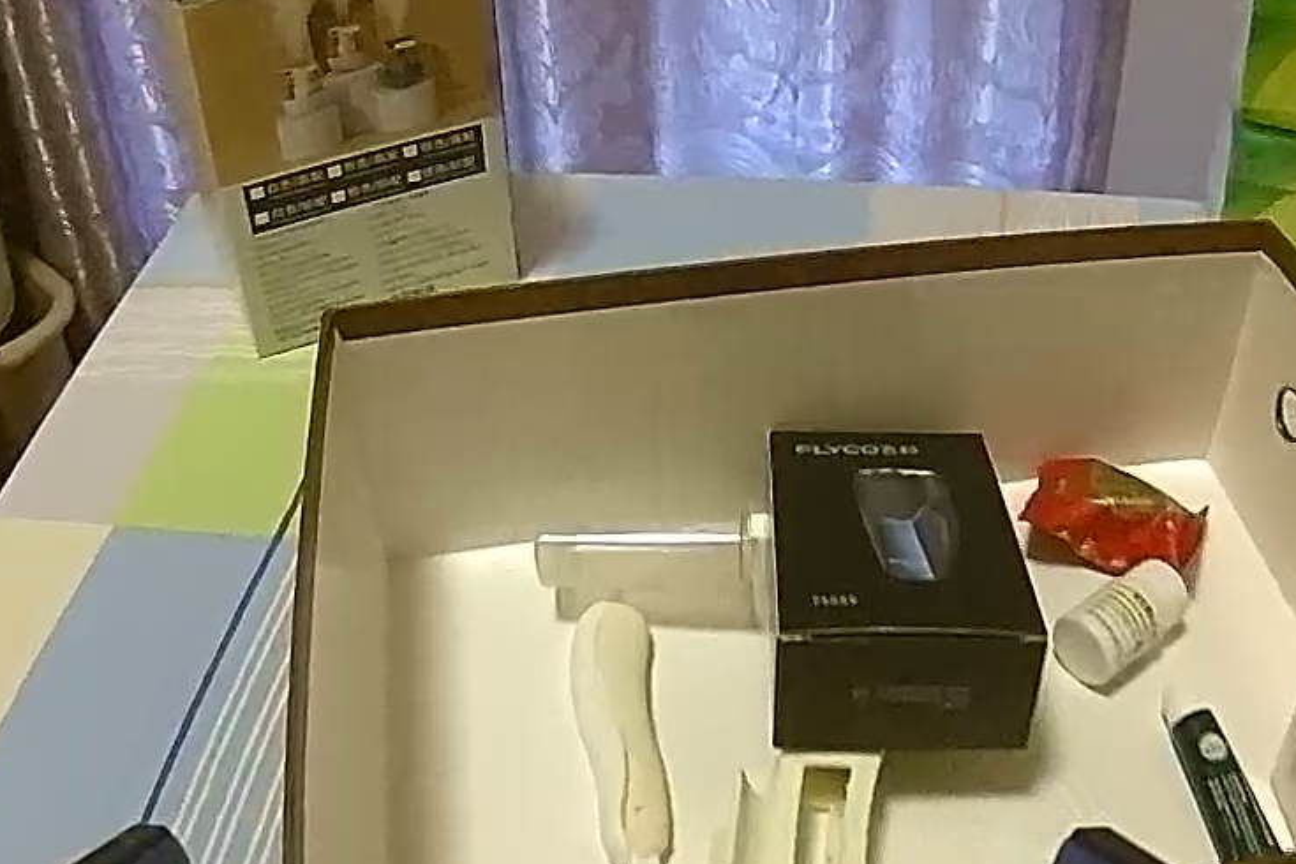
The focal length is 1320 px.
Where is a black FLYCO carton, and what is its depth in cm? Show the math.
Location: (912, 623)
Opposite edges: (776, 591), (1032, 587)
Size in pixels = √((1032 - 776)² + (591 - 587)²) = 256 px
Actual size ≈ 7.8 cm
Depth = focal length · actual size / size in pixels = 1320 · 7.8 / 256 = 40.2 cm
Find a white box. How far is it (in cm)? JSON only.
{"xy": [334, 18], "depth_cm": 50.3}
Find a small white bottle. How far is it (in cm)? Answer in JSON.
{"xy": [1127, 614], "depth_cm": 42.6}
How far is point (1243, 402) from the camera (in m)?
0.474
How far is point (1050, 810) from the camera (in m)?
0.402
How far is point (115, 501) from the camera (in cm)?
53.2
